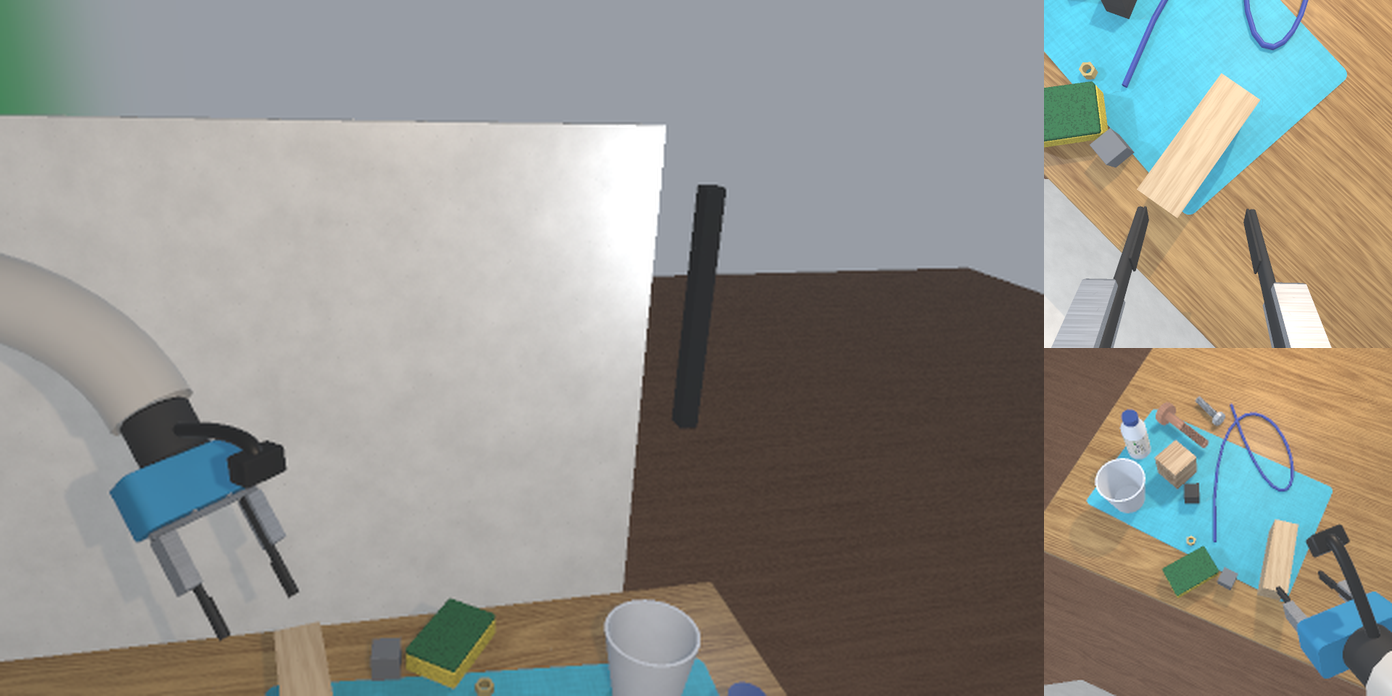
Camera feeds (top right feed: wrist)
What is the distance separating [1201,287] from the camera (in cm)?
23.4

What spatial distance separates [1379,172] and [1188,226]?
0.783 ft

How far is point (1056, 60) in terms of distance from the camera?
23.1cm

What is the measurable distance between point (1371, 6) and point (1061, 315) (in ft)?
2.552

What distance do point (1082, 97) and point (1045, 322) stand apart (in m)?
0.481

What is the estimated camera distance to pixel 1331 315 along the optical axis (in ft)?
0.818

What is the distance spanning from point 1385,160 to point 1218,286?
0.818ft

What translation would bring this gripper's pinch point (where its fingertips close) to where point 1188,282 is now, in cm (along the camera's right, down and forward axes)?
(-1.9, 9.5, 9.2)

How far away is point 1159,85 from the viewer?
244 millimetres

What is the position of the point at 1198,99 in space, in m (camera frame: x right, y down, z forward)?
(-0.025, -0.089, 0.248)

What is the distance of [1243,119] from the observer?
184 mm

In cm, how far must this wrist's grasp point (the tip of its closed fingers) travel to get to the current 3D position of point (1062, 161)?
19.0

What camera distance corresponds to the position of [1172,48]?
0.249 metres

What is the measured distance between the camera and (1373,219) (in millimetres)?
264

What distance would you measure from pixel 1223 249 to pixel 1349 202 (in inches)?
6.30

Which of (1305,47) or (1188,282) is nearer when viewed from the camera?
(1188,282)

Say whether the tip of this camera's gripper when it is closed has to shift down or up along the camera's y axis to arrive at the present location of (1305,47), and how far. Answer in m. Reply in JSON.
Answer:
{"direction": "up", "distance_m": 0.185}

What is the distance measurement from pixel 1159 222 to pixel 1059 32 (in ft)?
0.850

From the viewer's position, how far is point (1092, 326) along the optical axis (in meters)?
0.075

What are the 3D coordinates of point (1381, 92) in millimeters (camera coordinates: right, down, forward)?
(201, -102, 278)

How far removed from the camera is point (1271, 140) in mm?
255

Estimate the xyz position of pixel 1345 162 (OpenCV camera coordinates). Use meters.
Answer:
(0.151, -0.014, 0.266)

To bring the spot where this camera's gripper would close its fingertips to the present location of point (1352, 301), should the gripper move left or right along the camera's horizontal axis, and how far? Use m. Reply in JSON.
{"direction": "right", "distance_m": 0.167}
